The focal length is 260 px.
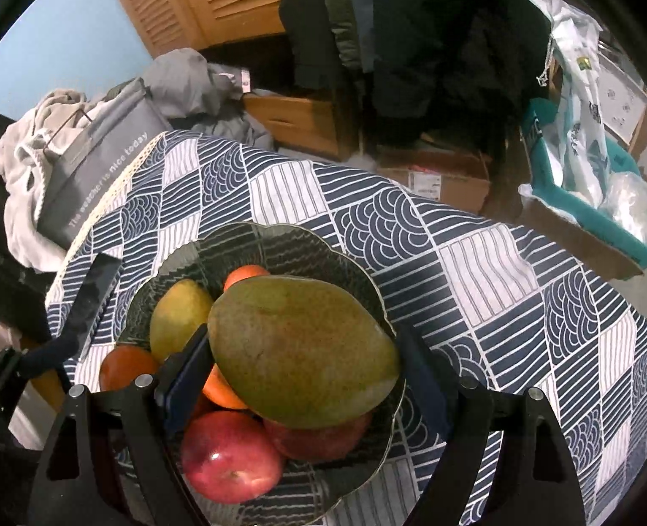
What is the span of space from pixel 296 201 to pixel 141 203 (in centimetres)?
25.2

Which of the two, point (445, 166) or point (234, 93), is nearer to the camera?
point (445, 166)

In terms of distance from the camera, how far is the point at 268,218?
251 mm

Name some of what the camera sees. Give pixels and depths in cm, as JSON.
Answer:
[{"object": "green-red mango", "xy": [302, 350], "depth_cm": 8.5}]

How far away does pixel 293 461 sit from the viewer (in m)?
0.161

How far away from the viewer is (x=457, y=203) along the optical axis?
535 millimetres

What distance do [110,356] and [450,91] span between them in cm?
61.0

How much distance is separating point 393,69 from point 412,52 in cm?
4.4

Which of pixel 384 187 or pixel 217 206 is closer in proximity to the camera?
pixel 384 187

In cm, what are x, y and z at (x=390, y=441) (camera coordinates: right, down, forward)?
(3.9, 9.9, 11.7)

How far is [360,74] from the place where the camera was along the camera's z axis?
384 millimetres

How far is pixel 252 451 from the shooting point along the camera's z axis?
0.121 m

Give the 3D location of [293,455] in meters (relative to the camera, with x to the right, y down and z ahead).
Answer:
(-0.015, 0.112, 0.120)

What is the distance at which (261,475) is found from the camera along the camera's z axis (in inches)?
4.60

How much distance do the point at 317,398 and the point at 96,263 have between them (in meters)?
0.388

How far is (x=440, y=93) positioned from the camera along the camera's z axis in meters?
0.389

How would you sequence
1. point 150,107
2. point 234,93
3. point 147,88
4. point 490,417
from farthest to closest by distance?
point 234,93
point 147,88
point 150,107
point 490,417

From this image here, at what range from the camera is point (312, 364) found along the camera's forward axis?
3.32 inches
